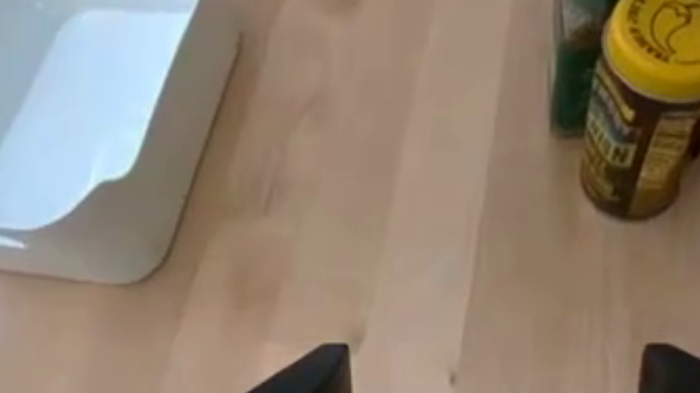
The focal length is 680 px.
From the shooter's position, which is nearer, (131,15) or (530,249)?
(530,249)

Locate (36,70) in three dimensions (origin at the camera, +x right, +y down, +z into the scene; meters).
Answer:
(-0.188, -0.075, 0.448)

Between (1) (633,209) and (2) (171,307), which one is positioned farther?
(2) (171,307)

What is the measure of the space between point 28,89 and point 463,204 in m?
0.275

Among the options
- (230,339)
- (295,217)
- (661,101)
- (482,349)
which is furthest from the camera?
(295,217)

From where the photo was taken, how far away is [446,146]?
366mm

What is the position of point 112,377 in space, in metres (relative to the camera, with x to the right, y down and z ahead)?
(-0.115, 0.089, 0.340)

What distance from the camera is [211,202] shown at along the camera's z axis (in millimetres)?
379

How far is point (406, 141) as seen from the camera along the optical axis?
372 mm

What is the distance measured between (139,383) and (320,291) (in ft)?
0.319

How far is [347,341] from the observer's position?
32.3cm

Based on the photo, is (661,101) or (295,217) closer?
(661,101)

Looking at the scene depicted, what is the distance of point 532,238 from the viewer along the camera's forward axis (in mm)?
329

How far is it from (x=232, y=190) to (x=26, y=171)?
0.124 meters

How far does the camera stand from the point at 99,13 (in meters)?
0.460

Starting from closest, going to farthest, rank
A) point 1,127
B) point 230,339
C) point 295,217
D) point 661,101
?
point 661,101, point 230,339, point 295,217, point 1,127

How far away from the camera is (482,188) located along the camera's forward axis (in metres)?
0.348

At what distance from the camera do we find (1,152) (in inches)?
16.58

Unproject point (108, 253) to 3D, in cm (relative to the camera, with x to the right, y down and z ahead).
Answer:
(-11.2, 2.7, 33.2)

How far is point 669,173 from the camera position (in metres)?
0.288

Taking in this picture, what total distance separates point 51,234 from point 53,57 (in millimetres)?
186

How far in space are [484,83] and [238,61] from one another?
0.148 meters

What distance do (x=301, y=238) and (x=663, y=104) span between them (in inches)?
7.42
